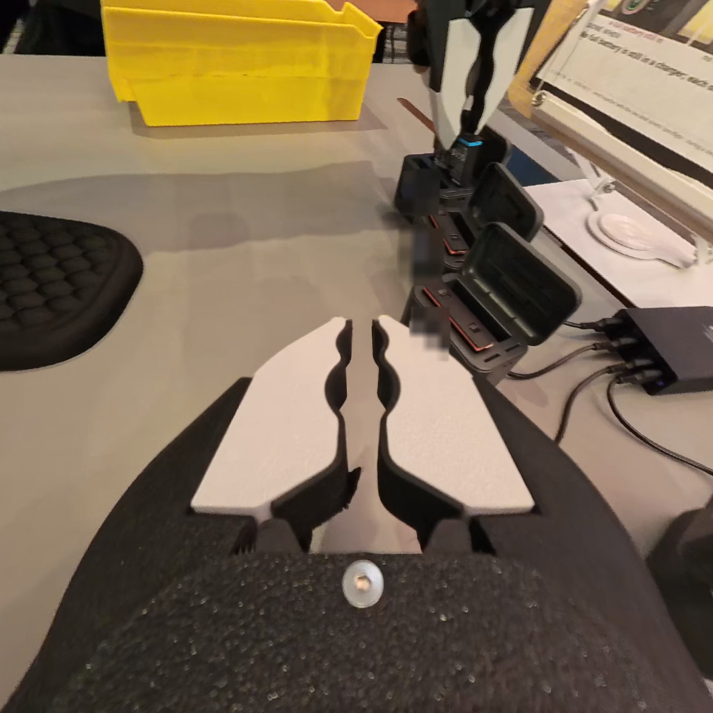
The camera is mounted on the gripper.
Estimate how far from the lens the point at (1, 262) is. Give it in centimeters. 23.0
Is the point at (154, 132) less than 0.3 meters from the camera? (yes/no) no
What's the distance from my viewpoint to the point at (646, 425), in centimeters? 24.5
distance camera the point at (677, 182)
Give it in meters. 0.229
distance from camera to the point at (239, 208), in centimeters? 32.6
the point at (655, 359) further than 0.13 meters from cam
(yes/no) yes
